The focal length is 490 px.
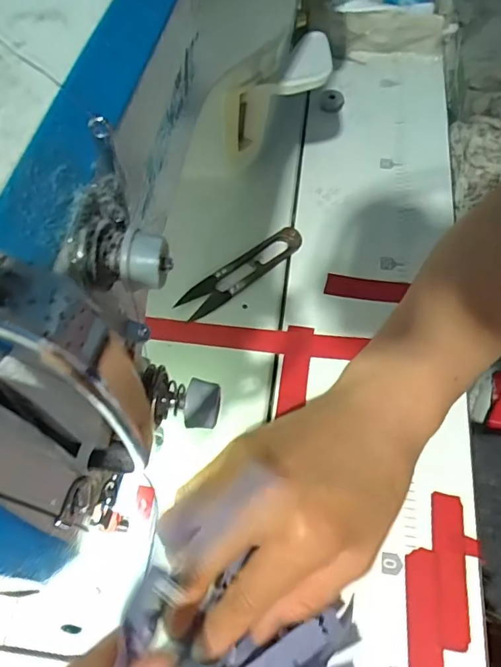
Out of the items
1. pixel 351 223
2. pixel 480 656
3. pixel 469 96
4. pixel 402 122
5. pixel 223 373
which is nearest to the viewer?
pixel 480 656

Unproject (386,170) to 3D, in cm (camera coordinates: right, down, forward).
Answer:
(11.0, -13.1, 39.4)

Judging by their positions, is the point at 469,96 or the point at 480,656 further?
the point at 469,96

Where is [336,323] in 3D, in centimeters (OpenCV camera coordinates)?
(5.7, -0.7, 32.9)

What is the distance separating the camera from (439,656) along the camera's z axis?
0.243 m

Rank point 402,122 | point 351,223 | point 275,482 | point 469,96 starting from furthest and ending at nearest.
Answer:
point 469,96, point 402,122, point 351,223, point 275,482

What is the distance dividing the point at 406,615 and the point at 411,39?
0.463 meters

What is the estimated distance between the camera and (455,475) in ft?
0.922

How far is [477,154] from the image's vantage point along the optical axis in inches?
31.71

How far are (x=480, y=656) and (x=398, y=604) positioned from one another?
43mm

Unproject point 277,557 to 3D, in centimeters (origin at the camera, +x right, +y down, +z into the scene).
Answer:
(1.1, 9.4, 20.6)

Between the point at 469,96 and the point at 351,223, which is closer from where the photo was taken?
the point at 351,223

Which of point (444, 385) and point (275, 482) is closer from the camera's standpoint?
point (275, 482)

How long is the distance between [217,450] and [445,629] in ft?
0.492

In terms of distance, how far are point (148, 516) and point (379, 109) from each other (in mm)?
373

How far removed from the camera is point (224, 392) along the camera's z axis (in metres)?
0.308

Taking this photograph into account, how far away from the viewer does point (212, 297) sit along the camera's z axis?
1.101ft

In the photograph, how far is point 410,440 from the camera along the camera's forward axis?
239 millimetres

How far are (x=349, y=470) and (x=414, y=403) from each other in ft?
0.178

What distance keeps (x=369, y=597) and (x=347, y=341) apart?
0.149 metres

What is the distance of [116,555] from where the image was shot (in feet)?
0.867

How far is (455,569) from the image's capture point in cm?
25.9

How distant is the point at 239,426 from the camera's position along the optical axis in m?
0.298
